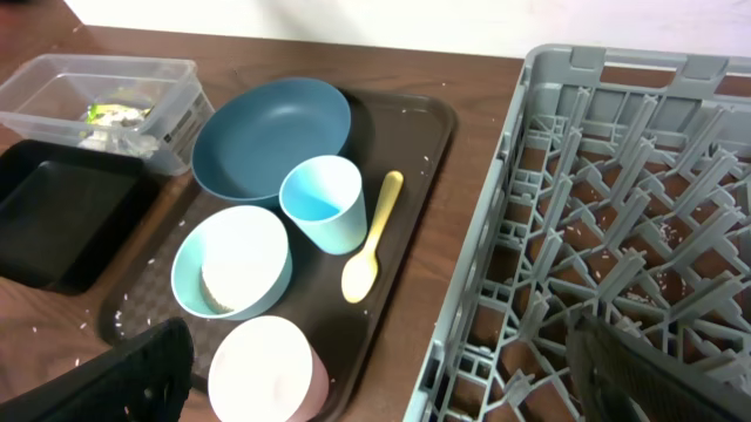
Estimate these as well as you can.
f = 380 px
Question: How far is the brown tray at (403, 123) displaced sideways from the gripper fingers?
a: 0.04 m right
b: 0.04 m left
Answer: a: 0.04 m right

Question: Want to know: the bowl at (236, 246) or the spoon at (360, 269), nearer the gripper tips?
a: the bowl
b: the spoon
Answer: b: the spoon

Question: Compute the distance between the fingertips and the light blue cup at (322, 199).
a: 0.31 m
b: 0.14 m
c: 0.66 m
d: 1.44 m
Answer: a: 0.31 m

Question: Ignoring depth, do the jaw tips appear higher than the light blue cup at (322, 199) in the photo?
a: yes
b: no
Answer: b: no

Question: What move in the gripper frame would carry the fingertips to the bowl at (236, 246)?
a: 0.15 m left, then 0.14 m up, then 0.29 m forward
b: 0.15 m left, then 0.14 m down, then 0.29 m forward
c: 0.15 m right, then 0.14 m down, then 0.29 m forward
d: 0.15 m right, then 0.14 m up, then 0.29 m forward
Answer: b: 0.15 m left, then 0.14 m down, then 0.29 m forward

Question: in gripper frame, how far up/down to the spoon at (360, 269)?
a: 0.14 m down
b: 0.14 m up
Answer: a: 0.14 m down

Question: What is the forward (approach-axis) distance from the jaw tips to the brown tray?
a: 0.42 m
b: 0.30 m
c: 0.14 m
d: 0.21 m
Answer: a: 0.42 m

